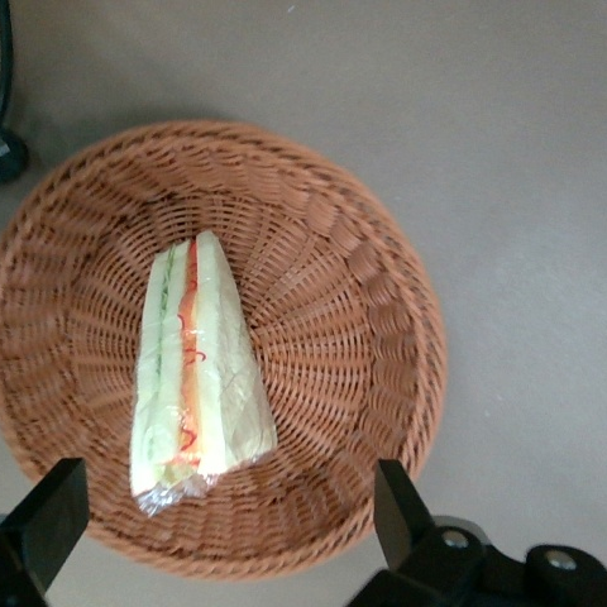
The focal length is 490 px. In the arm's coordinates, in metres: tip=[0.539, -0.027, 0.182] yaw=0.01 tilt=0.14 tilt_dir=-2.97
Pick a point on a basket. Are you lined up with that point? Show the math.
Basket: pixel (358, 316)
Spot straight below the gripper: (287, 339)
Gap right in the image ≈ 0.047 m
Gap up in the image ≈ 0.015 m
Image right, in the arm's axes = (cos(yaw), sin(yaw)) = (cos(0.01), sin(0.01)) = (1.000, 0.010)
Image up, in the arm's axes = (-sin(yaw), cos(yaw)) = (-0.010, 1.000)
Move = gap right × image right + gap up × image up = 0.047 × (1.000, 0.010) + 0.015 × (-0.010, 1.000) = (0.047, 0.015) m
Target = tip + move = (0.539, -0.027) + (0.047, 0.015) = (0.586, -0.012) m
Distance to move = √(0.047² + 0.015²) = 0.049 m
Lined up (within 0.02 m)? 0.049 ≥ 0.02, so no
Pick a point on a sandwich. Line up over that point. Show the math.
Sandwich: pixel (194, 367)
Spot straight below the gripper: (287, 339)
Gap right in the image ≈ -0.042 m
Gap up in the image ≈ 0.004 m
Image right, in the arm's axes = (cos(yaw), sin(yaw)) = (cos(0.01), sin(0.01)) = (1.000, 0.010)
Image up, in the arm's axes = (-sin(yaw), cos(yaw)) = (-0.010, 1.000)
Move = gap right × image right + gap up × image up = -0.042 × (1.000, 0.010) + 0.004 × (-0.010, 1.000) = (-0.042, 0.004) m
Target = tip + move = (0.539, -0.027) + (-0.042, 0.004) = (0.497, -0.023) m
Distance to move = √((-0.042)² + 0.004²) = 0.042 m
Lined up already (within 0.02 m)? 0.042 ≥ 0.02, so no
